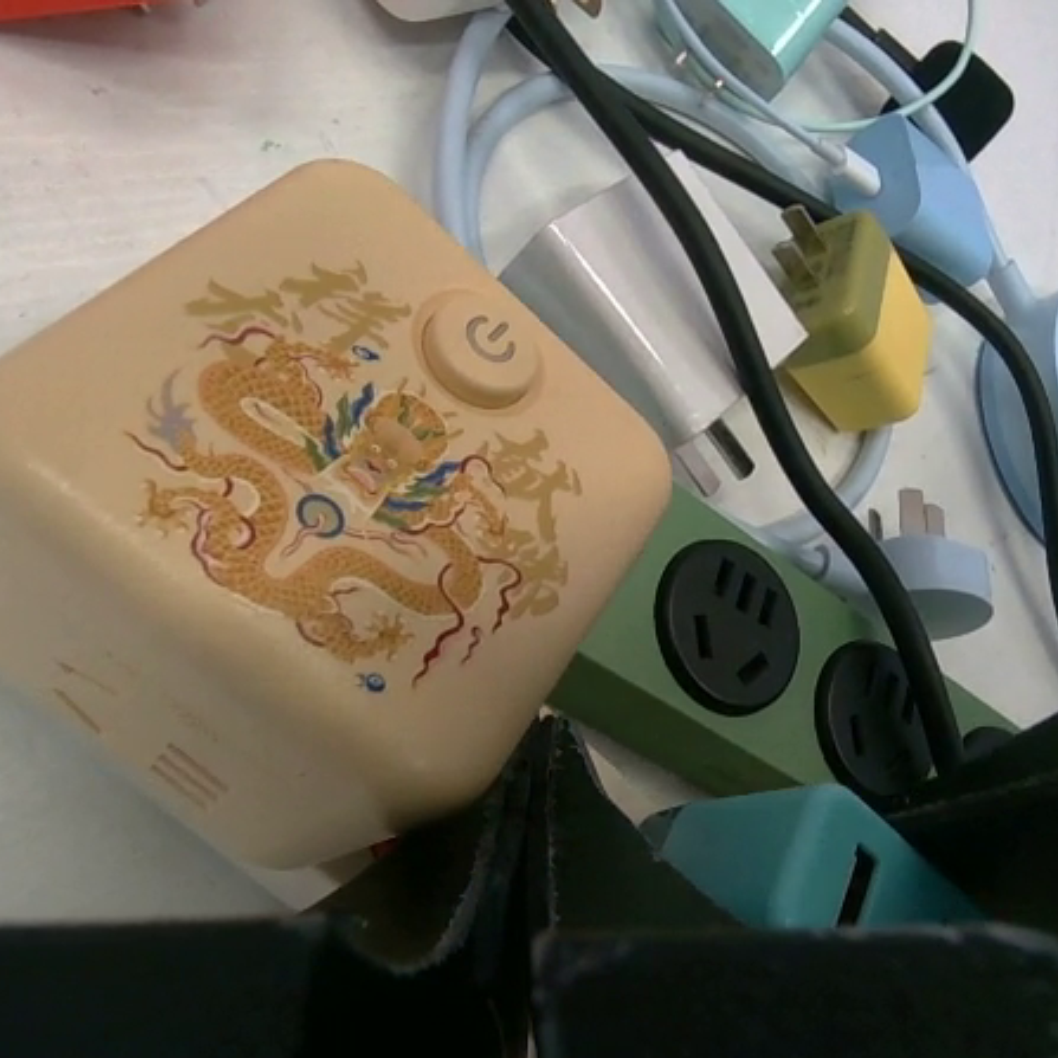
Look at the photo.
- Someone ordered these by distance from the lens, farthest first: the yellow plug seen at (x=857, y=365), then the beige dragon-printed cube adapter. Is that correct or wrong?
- correct
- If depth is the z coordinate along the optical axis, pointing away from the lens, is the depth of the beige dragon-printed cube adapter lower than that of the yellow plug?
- yes
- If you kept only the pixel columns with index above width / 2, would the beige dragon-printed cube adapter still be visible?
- no
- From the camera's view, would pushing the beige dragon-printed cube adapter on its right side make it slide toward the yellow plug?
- no
